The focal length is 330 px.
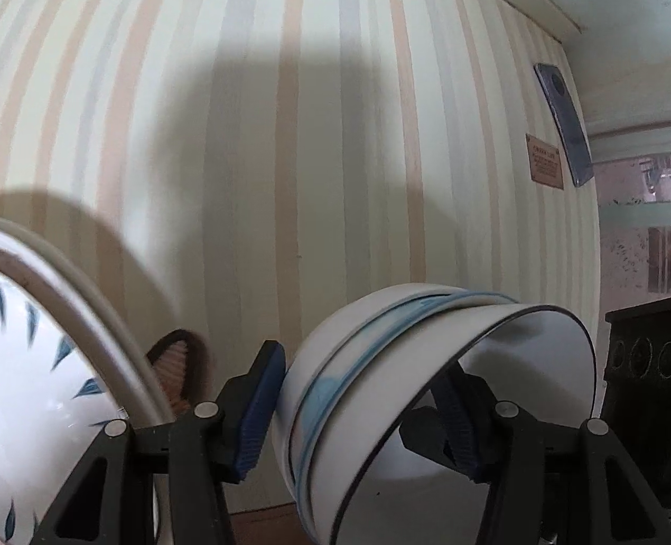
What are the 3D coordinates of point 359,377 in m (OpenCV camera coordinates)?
(0.006, 0.027, 0.079)

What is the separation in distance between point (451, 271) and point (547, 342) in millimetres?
123

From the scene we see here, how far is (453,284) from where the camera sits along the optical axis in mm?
220

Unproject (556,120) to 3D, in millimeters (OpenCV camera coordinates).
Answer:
(253, -176, 279)

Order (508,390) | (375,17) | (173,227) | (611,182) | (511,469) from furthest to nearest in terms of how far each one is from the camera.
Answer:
(611,182), (375,17), (173,227), (508,390), (511,469)

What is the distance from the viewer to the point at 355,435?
67 millimetres

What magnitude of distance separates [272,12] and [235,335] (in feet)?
0.65

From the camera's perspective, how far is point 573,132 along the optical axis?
0.29 metres

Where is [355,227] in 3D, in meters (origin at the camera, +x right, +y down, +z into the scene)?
(0.012, -0.026, 0.187)

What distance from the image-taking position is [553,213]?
0.28m

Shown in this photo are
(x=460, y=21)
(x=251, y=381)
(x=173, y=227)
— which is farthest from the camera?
(x=460, y=21)

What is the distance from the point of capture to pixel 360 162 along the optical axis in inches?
7.29

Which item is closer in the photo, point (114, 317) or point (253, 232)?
point (114, 317)

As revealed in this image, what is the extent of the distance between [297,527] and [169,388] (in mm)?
141

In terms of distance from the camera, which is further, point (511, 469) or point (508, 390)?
point (508, 390)

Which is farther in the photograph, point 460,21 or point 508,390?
point 460,21

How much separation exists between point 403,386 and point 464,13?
0.33 m

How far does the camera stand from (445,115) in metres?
0.21

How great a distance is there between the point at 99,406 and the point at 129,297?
0.186 feet

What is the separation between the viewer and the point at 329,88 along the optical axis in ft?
0.57

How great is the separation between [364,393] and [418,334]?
0.85 inches

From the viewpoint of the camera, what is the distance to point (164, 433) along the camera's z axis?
0.234 ft

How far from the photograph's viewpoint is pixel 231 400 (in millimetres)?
84
